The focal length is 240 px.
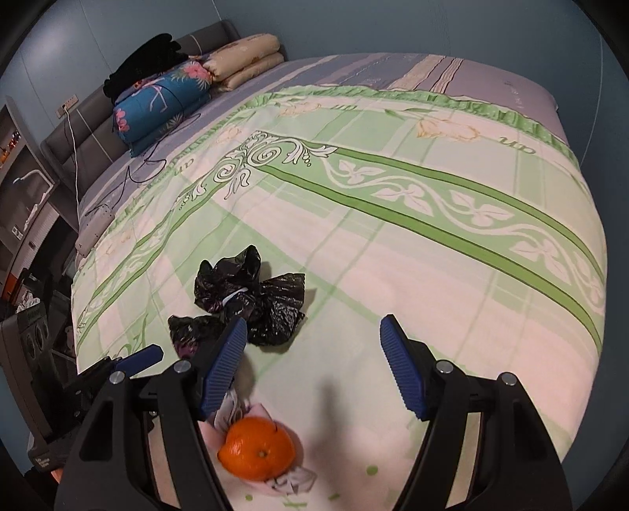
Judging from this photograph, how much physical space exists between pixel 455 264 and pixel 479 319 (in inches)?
2.21

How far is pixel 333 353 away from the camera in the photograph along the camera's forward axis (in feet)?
0.64

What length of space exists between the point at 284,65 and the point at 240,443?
184.9 cm

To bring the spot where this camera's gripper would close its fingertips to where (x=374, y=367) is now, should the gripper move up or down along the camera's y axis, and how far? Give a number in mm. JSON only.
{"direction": "down", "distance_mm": 54}

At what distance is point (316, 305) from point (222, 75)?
1.57 m

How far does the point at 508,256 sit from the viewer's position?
172 mm

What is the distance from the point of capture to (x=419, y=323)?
0.592ft

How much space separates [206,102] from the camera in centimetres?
118.5

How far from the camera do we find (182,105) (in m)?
1.02

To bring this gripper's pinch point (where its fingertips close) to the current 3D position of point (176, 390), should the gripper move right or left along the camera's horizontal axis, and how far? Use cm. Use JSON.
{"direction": "left", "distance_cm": 4.6}

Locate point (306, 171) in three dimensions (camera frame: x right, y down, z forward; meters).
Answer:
(-0.012, -0.126, 0.349)

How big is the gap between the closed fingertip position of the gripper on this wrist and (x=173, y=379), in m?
0.08

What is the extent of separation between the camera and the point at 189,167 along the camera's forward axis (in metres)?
0.51

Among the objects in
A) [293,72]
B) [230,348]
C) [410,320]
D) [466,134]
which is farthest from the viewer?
[293,72]

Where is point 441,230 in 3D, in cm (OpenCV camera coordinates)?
(12.7, -2.5, 21.8)

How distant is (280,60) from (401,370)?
2000 millimetres

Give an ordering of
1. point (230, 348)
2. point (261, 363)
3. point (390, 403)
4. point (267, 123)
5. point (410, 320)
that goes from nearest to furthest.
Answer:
point (230, 348) < point (390, 403) < point (410, 320) < point (261, 363) < point (267, 123)

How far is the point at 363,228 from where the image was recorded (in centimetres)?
25.8

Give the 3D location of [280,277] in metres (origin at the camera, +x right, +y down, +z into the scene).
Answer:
(-0.031, 0.021, 0.225)

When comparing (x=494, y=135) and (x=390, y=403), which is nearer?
(x=390, y=403)

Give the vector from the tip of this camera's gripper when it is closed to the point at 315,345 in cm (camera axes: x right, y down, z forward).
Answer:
(0.0, 4.3, 7.4)

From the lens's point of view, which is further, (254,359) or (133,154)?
(133,154)

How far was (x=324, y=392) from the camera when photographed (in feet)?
0.58

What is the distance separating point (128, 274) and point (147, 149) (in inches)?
43.16

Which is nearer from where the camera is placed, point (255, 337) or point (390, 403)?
point (390, 403)

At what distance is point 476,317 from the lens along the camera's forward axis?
0.524 ft

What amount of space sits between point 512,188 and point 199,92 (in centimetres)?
152.2
